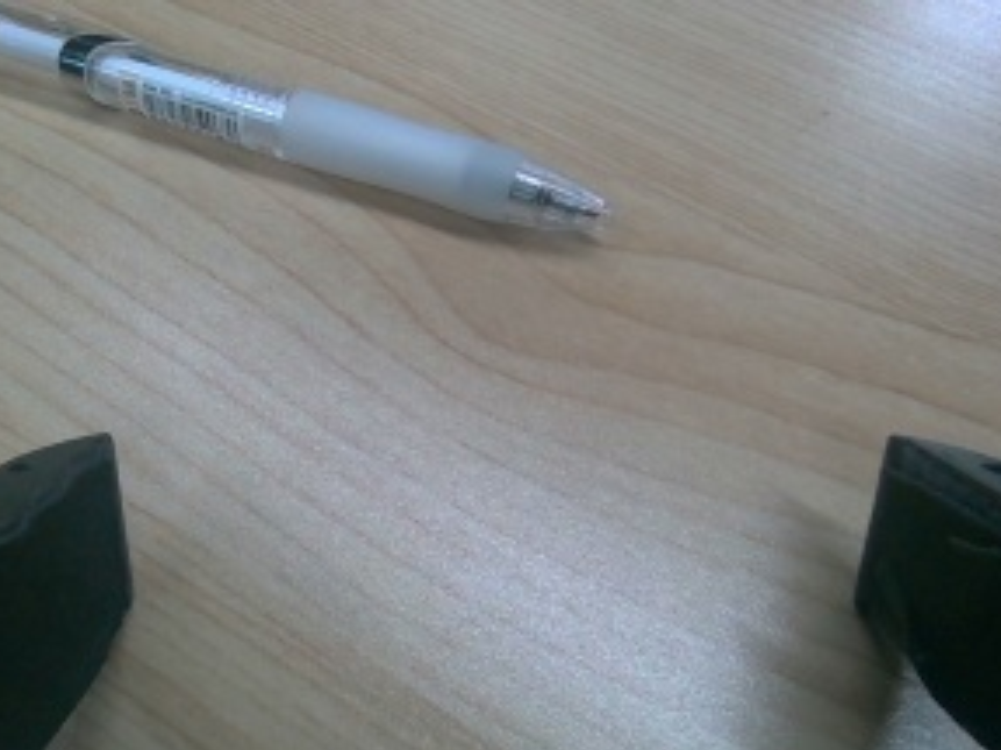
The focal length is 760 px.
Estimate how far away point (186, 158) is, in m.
0.131
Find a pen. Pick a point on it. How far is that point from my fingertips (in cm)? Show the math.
Where the fingertips would meet: at (484, 462), depth ≈ 11.2 cm
Pen: at (319, 130), depth ≈ 12.2 cm
Ahead = object depth - fingertip depth = 12.2 - 11.2 = 1.0 cm
Right of the fingertips ≈ -2.6 cm
Down from the fingertips ≈ -5.3 cm
Total distance = sqrt(ahead^2 + right^2 + down^2) = sqrt(1.0^2 + (-2.6)^2 + (-5.3)^2) = 6.0 cm
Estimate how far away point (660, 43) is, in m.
0.144
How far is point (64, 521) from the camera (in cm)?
7.2
